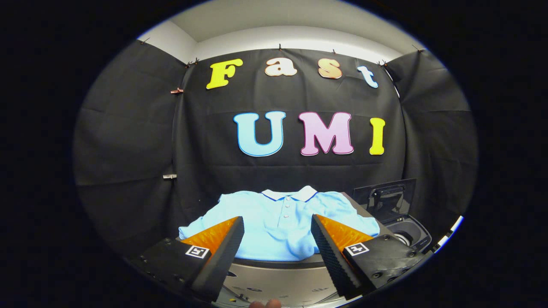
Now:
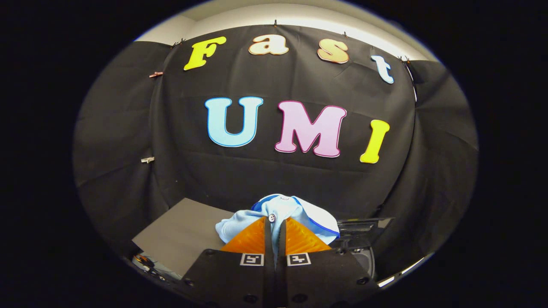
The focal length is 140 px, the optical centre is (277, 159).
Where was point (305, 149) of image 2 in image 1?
[325, 150]
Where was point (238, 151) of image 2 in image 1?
[267, 160]
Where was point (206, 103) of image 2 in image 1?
[235, 118]
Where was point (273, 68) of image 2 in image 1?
[288, 87]
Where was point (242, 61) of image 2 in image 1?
[261, 82]
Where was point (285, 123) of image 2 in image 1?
[307, 130]
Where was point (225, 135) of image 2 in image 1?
[256, 146]
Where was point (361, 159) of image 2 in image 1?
[371, 152]
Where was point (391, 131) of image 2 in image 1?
[387, 125]
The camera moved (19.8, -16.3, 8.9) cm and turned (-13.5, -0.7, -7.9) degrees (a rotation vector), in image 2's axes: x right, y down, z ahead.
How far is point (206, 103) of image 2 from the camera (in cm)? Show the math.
In image 1: (235, 118)
Lens distortion: too large to triangulate
Depth by eye ≈ 67.3 cm
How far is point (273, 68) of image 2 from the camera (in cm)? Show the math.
In image 1: (288, 87)
Lens distortion: too large to triangulate
Depth by eye ≈ 59.4 cm
